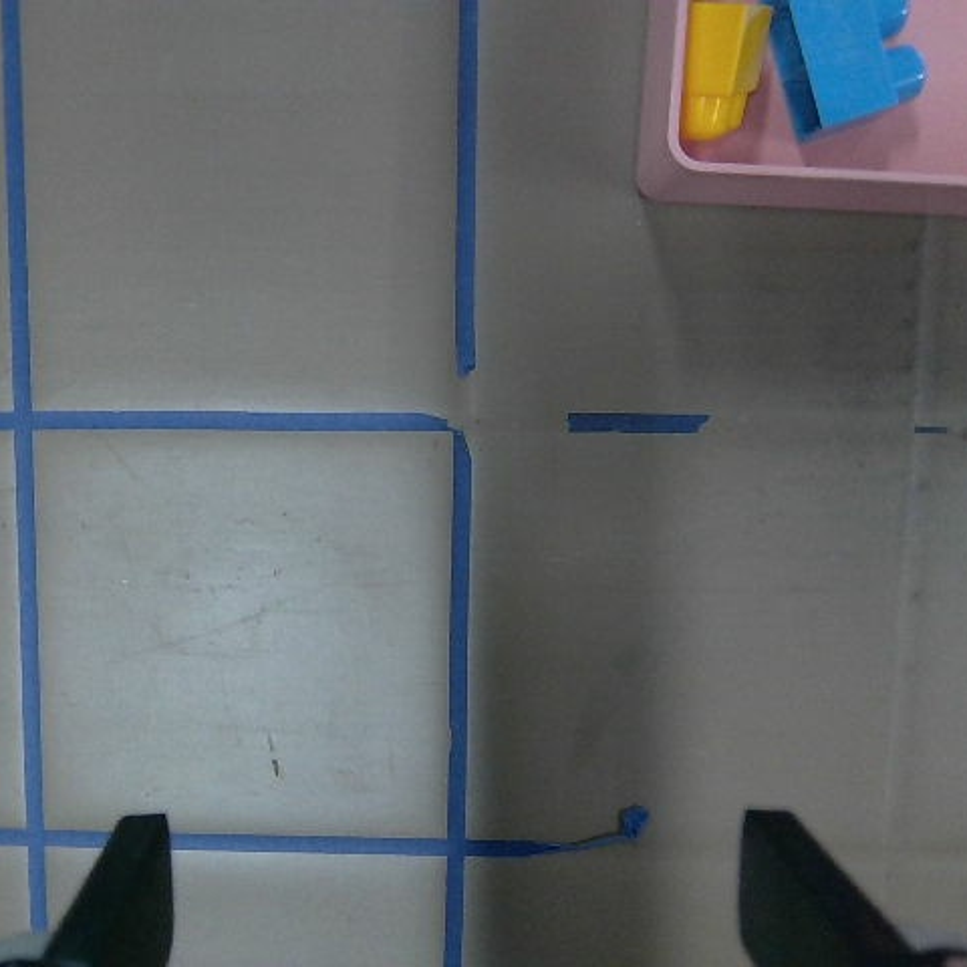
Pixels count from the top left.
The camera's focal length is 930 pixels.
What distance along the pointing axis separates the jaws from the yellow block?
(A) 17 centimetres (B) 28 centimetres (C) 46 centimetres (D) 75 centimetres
B
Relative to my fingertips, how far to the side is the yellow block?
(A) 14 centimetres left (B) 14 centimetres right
B
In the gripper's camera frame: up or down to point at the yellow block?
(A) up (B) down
A
